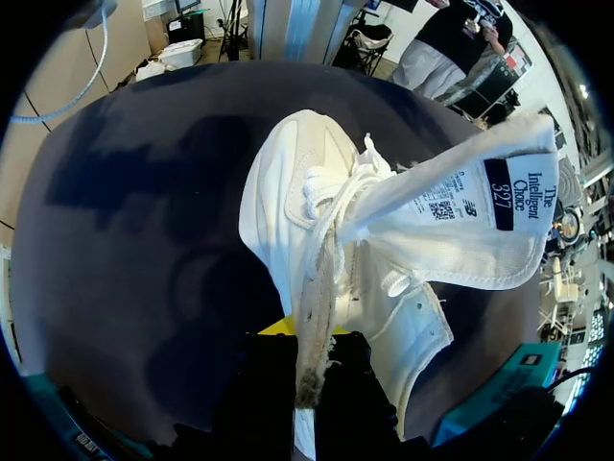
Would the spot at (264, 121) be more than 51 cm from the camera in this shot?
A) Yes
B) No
B
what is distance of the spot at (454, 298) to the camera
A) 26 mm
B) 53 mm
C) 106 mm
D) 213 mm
D
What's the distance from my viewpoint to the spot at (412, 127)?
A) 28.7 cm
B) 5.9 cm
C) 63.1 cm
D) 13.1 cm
A
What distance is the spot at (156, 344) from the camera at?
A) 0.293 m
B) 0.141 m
B
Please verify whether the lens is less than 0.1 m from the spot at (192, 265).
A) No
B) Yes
A
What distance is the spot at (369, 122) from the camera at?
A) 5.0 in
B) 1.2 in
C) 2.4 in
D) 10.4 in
D
